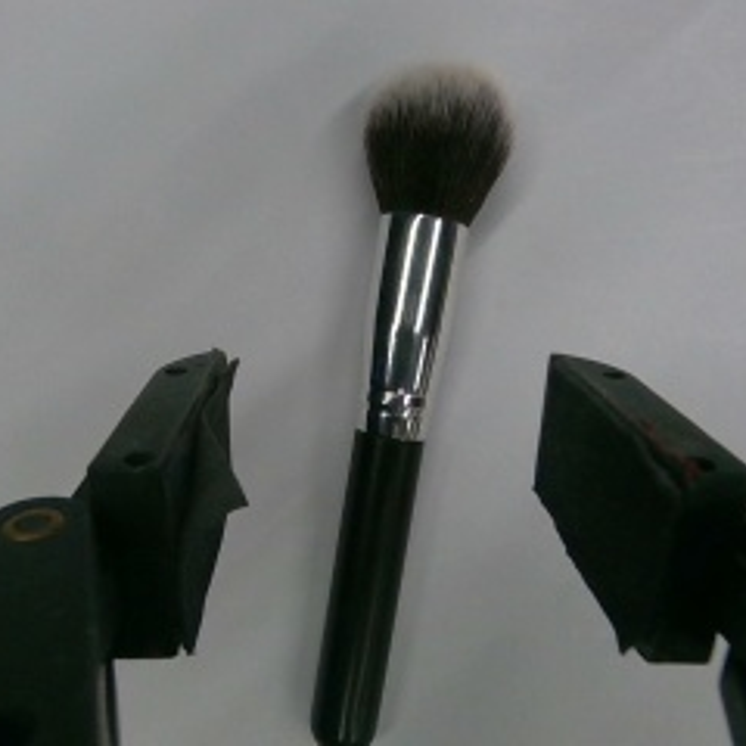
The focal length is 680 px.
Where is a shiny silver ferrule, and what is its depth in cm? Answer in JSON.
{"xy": [424, 240], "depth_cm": 15.2}
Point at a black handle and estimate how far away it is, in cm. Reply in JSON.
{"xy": [386, 458], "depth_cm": 15.5}
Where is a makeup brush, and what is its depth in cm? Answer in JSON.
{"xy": [436, 122], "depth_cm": 14.5}
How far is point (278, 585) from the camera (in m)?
0.174
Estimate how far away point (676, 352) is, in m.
0.166
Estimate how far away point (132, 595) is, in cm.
7.5
